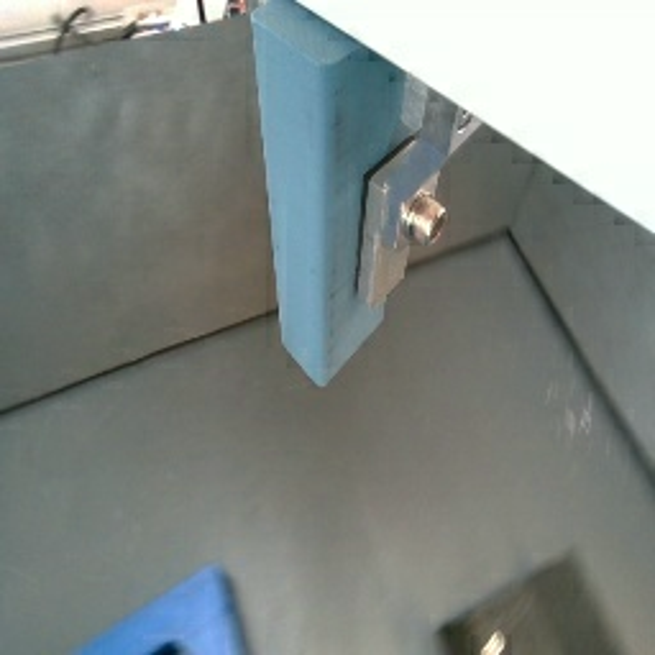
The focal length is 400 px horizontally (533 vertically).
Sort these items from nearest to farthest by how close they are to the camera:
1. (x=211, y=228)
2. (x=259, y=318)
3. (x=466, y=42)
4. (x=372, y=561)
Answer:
(x=466, y=42), (x=372, y=561), (x=211, y=228), (x=259, y=318)

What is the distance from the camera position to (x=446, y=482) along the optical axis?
1.150 ft

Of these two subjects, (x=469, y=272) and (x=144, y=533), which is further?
(x=469, y=272)

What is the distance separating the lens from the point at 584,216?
390 millimetres

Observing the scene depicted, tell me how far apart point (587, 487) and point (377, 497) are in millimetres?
187

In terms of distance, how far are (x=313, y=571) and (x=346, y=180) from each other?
271 mm

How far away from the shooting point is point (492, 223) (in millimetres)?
458

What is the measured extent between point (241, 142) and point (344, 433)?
224mm

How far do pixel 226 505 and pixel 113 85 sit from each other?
0.285 metres

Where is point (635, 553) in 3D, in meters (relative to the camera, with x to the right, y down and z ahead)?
(0.261, 0.139, 0.329)

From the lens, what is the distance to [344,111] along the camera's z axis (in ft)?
0.328

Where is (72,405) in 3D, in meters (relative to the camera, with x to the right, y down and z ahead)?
(-0.231, 0.053, 0.372)

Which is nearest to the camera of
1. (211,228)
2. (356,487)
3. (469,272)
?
(356,487)

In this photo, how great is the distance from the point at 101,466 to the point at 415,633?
0.924ft

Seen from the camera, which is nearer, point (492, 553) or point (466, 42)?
point (466, 42)

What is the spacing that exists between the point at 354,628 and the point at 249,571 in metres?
0.087

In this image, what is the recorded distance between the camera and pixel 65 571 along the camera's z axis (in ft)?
1.029

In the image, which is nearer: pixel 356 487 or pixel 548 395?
pixel 356 487

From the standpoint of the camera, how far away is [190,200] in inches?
14.62

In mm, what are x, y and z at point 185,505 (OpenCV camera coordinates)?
(-114, 111, 337)

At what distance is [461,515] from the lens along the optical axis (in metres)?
0.338

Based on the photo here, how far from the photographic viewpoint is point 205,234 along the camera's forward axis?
0.380m

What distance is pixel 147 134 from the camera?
1.154 ft
